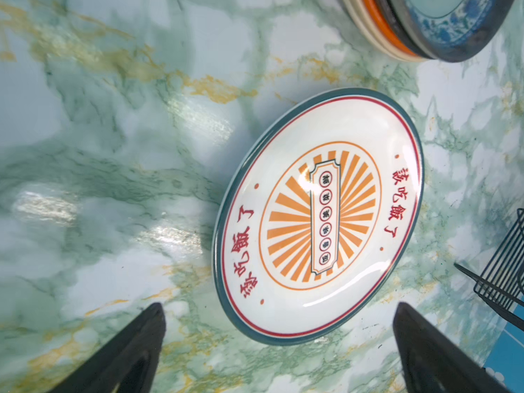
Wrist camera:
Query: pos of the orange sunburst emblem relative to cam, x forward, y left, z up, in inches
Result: (6.8, -1.4, -0.6)
